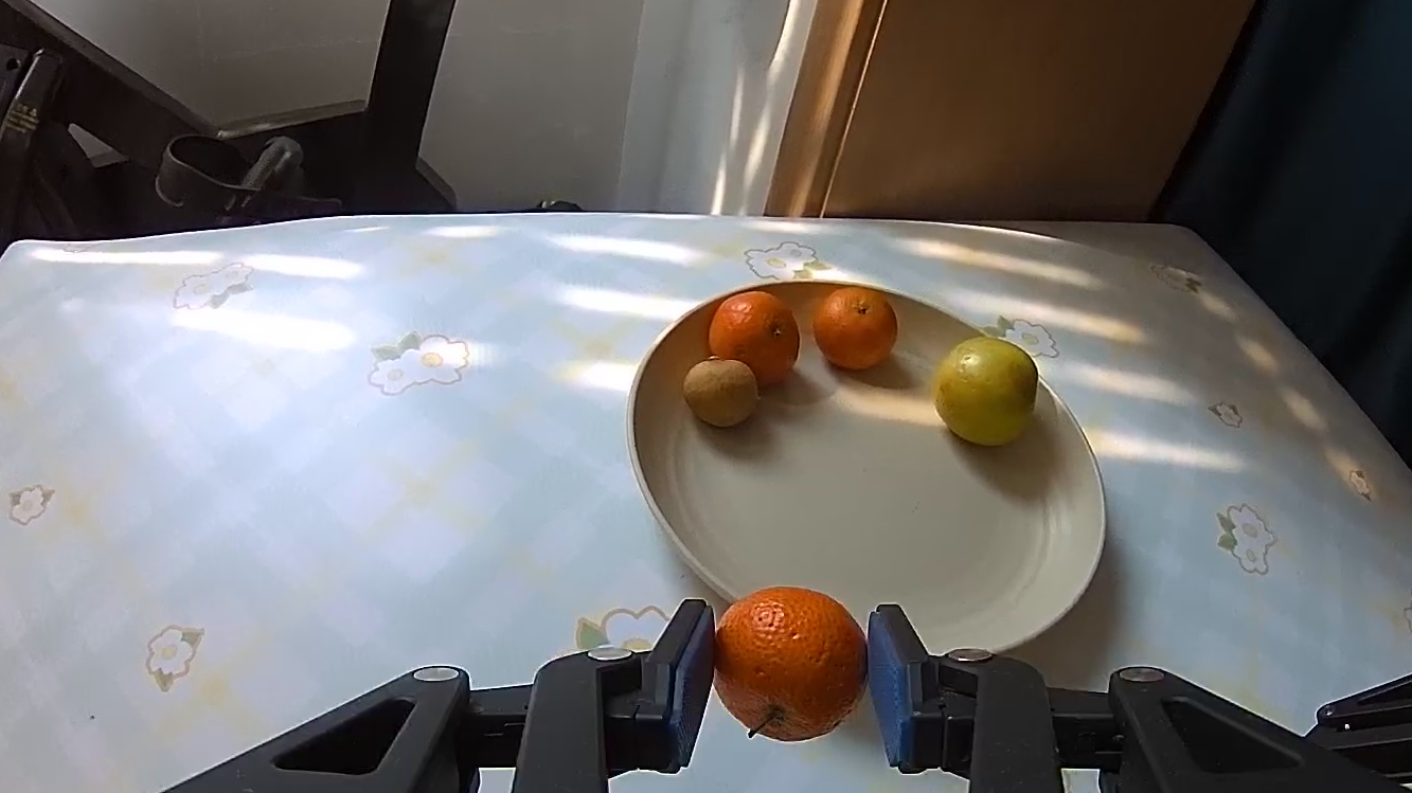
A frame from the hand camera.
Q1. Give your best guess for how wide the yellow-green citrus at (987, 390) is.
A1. 4.6 centimeters.

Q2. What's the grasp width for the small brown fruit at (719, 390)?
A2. 2.8 centimeters.

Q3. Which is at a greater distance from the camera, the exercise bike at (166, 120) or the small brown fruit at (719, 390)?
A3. The exercise bike.

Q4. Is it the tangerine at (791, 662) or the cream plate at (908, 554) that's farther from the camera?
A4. The cream plate.

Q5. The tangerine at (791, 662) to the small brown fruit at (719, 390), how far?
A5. 18.0 centimeters.

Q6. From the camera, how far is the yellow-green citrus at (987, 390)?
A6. 32.6 centimeters.

